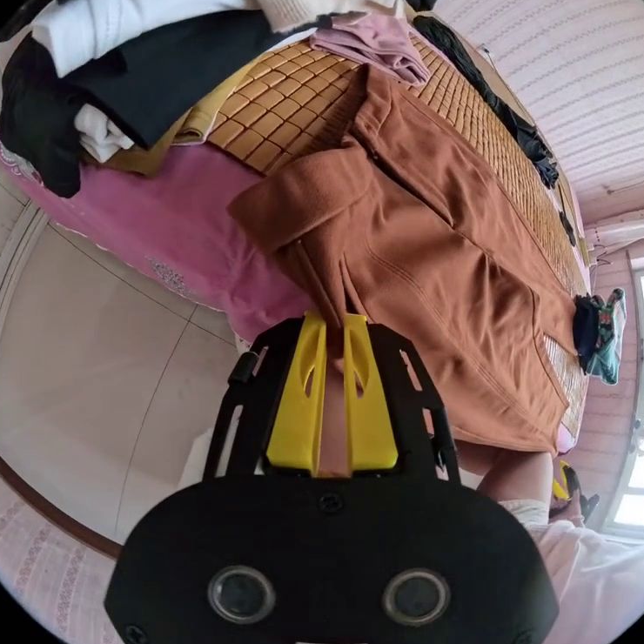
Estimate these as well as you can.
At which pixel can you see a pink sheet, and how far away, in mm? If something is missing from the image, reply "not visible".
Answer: (171, 224), 225 mm
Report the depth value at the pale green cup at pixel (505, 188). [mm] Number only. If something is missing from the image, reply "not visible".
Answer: not visible
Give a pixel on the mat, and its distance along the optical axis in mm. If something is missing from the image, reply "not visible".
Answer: (285, 103), 256 mm
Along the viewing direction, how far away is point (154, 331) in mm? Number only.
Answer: 695
